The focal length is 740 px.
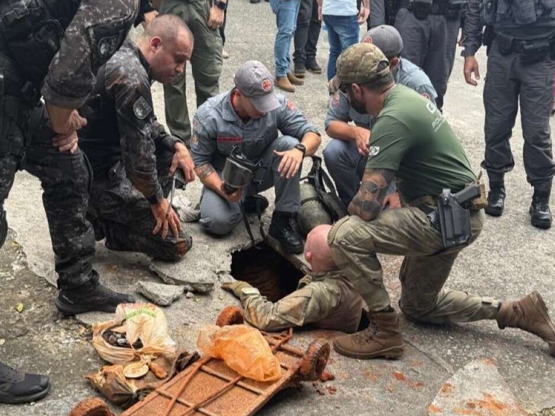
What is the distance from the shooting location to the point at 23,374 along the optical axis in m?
3.03

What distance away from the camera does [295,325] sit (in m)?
3.74

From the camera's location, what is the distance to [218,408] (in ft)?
9.73

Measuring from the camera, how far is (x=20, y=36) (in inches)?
106

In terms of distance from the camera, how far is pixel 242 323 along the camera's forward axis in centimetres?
365

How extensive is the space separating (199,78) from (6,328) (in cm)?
293

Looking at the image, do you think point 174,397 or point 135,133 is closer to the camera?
point 174,397

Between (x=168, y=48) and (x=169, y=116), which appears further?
(x=169, y=116)

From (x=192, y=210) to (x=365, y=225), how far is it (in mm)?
1545

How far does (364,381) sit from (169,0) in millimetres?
3435

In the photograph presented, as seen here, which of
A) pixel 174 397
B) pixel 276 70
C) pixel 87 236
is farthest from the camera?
pixel 276 70

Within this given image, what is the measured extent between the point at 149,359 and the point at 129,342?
0.43 ft

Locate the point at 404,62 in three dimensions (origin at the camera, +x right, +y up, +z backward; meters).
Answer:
(0.84, 0.97, -4.93)

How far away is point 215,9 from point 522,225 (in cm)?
282

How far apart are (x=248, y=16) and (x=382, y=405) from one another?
819 cm

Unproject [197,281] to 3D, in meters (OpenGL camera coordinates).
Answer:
(-0.44, -0.40, -4.04)

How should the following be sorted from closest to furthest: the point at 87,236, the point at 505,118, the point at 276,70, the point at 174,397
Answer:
the point at 174,397, the point at 87,236, the point at 505,118, the point at 276,70

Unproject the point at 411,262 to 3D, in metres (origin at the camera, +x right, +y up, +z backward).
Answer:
(0.72, -0.29, -3.96)

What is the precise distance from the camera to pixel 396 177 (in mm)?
3871

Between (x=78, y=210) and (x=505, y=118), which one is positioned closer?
(x=78, y=210)

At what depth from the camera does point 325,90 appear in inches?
311

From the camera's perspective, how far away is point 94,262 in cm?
419

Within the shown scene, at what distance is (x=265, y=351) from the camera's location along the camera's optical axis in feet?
10.5
